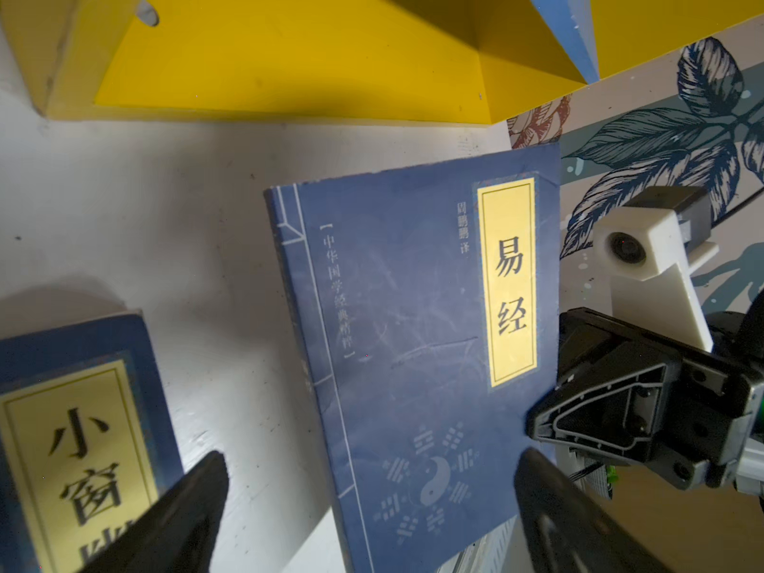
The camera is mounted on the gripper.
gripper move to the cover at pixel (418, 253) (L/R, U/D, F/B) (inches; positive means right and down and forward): [+0.8, -1.5, +2.2]
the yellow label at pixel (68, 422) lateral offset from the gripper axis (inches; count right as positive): -3.6
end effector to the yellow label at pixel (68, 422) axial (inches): 0.4
